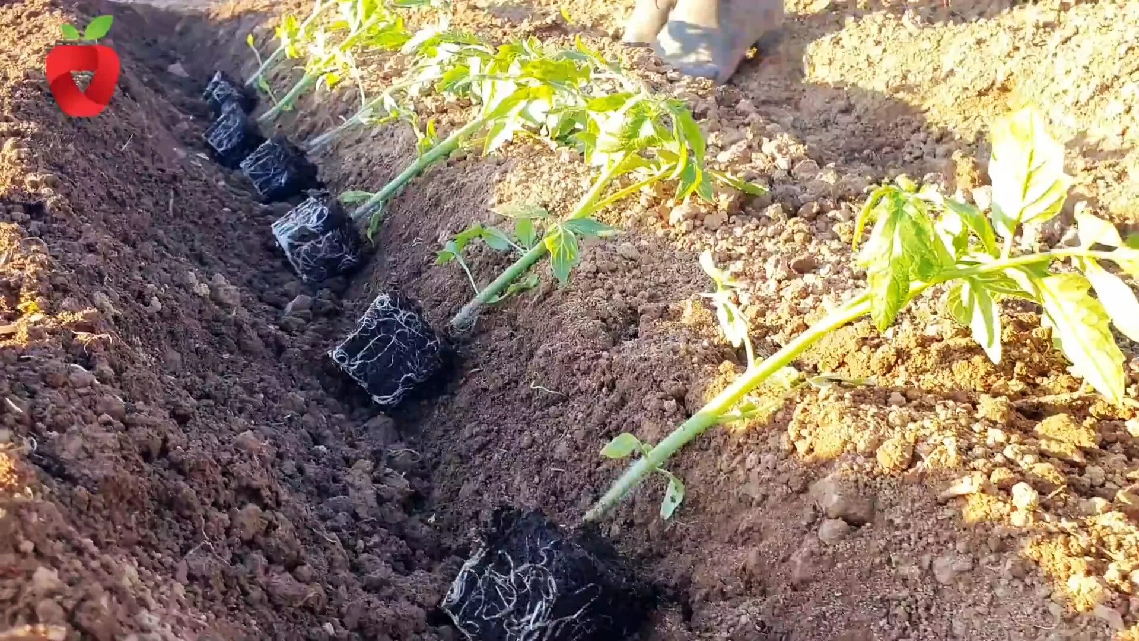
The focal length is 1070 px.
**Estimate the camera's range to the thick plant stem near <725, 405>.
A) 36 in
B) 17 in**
B

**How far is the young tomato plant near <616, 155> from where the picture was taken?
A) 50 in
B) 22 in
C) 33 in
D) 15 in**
B

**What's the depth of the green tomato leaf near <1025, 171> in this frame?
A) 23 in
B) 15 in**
B

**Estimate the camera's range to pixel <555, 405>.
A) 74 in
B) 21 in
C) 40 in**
B

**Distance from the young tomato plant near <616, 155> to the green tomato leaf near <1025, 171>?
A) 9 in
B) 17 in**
A

